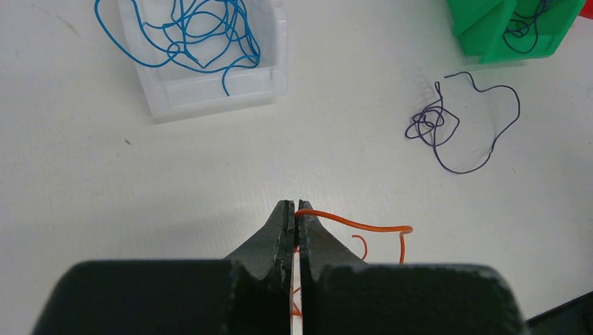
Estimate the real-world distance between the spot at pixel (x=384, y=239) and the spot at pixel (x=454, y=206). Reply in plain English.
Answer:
Roughly 0.099 m in a straight line.
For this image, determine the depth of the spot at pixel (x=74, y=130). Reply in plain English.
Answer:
That's 0.259 m.
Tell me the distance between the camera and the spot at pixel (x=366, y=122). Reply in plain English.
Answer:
It's 0.336 m away.
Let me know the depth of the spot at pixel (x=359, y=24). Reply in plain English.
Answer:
The depth is 0.359 m.
